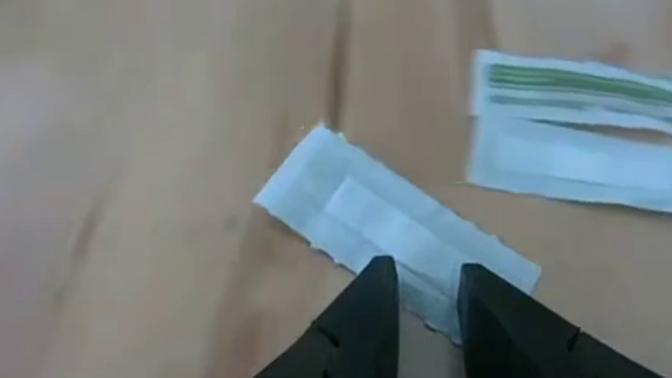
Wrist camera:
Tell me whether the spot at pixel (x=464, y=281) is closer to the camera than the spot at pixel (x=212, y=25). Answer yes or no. yes
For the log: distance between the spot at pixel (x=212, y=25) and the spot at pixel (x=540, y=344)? about 12.0 cm
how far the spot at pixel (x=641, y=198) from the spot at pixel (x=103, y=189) about 11.9 cm
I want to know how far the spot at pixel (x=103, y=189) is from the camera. about 12.1 cm
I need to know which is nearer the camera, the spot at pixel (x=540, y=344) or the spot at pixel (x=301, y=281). the spot at pixel (x=540, y=344)
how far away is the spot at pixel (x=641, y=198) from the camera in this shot about 11.3 cm
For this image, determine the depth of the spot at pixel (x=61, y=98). about 13.7 cm
